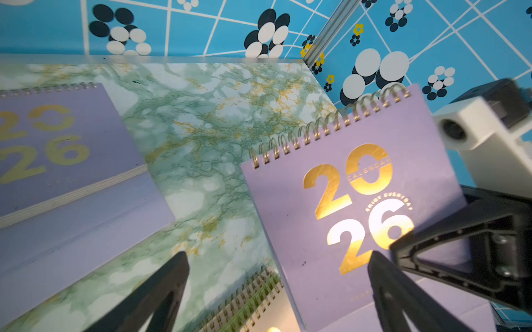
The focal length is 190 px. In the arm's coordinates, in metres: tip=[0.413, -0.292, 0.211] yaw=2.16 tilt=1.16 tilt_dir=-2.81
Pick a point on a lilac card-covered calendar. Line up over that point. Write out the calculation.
Lilac card-covered calendar: pixel (287, 215)
Going straight down, the gripper lands at: (195, 283)
Offset right in the picture: about 0.026 m
Offset up in the picture: about 0.035 m
Picture right, in the arm's axes = (cos(yaw), sin(yaw)) = (cos(2.16), sin(2.16)) = (-0.556, 0.831)
Picture up, in the arm's axes = (-sin(yaw), cos(yaw)) = (-0.831, -0.556)
Move = offset right * picture right + offset up * picture up = 0.026 * (-0.556, 0.831) + 0.035 * (-0.831, -0.556) = (-0.044, 0.002) m
New position = tip + move = (0.413, -0.292) + (-0.044, 0.002) = (0.369, -0.290) m
Length of the move = sqrt((-0.044)^2 + 0.002^2) = 0.044 m
Lined up to begin with (within 0.02 m)? 0.044 >= 0.02, so no
